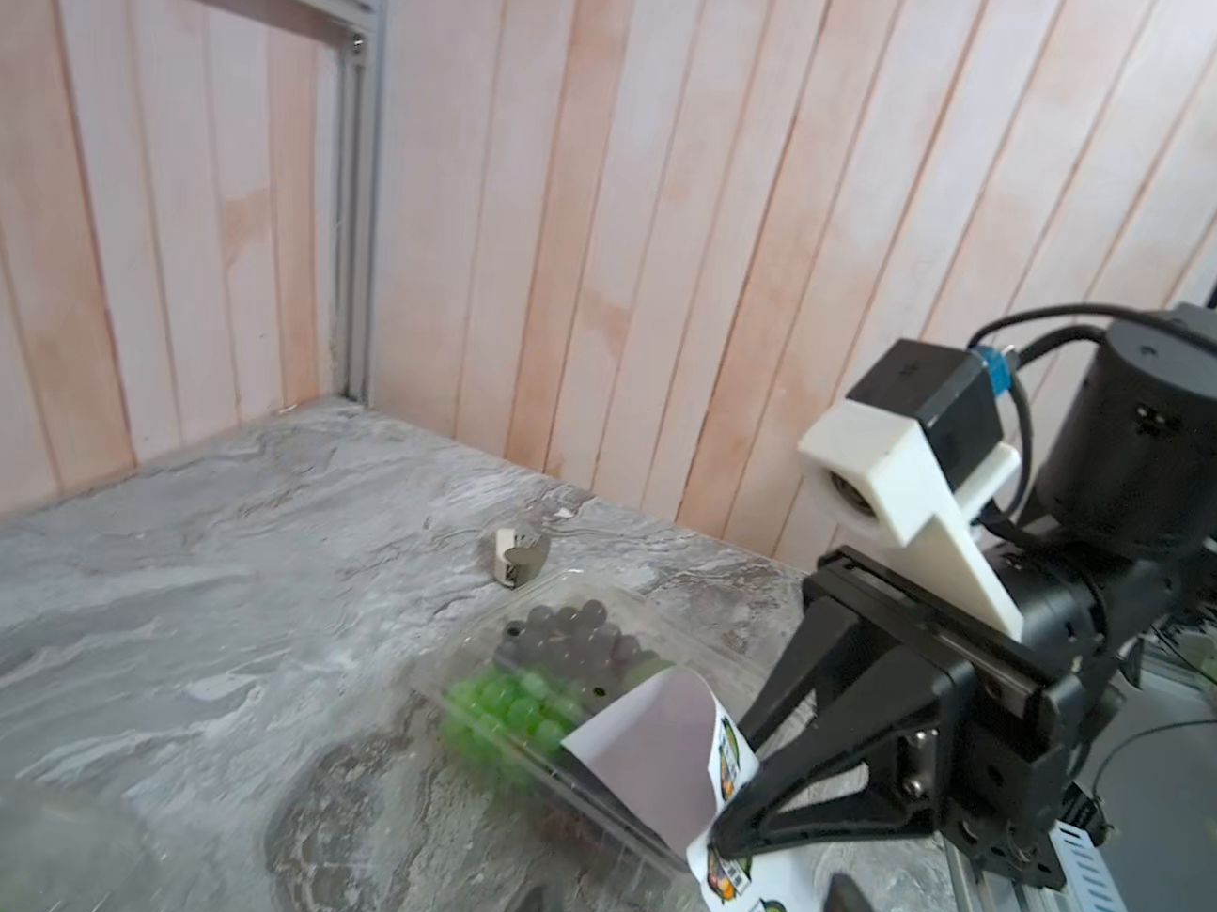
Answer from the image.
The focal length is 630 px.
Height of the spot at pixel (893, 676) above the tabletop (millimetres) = 213
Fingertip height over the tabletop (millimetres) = 237
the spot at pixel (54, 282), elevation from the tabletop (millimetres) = 134
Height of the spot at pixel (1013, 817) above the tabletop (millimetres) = 187
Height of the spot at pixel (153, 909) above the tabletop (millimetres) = 0
